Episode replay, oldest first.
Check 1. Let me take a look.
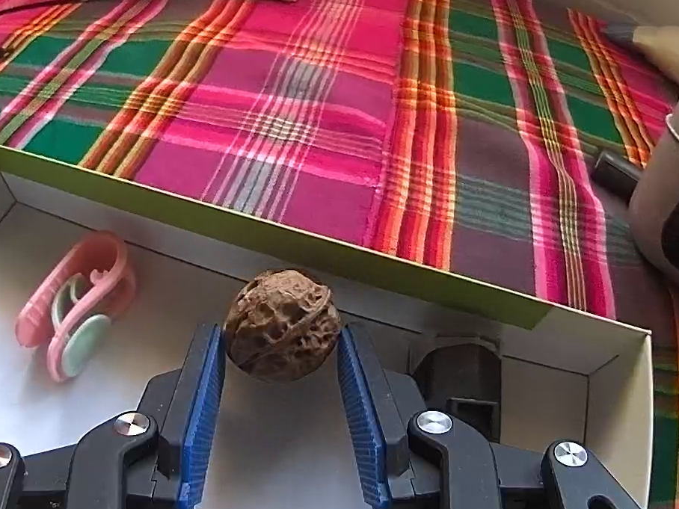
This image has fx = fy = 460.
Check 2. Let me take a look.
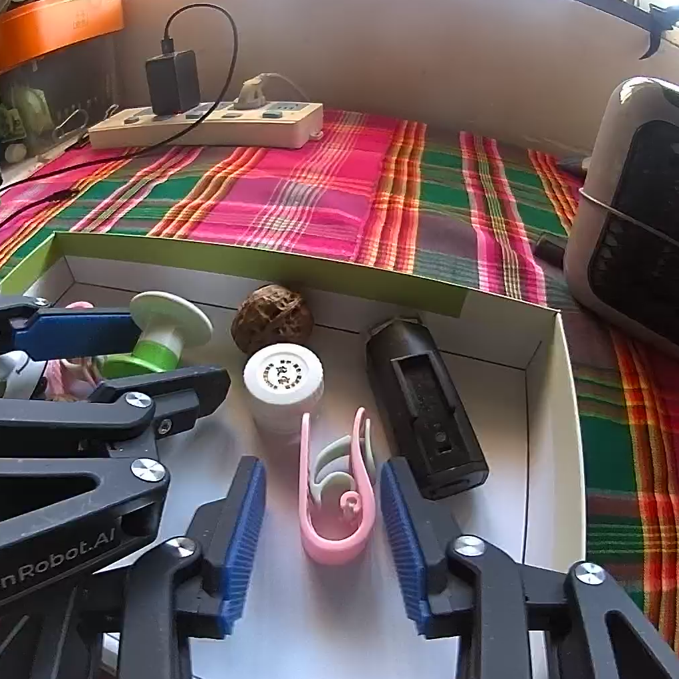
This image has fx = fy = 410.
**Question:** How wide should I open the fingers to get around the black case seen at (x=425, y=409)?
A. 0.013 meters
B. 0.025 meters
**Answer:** B.

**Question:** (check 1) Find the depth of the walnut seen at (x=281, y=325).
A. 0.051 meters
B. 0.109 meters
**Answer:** B.

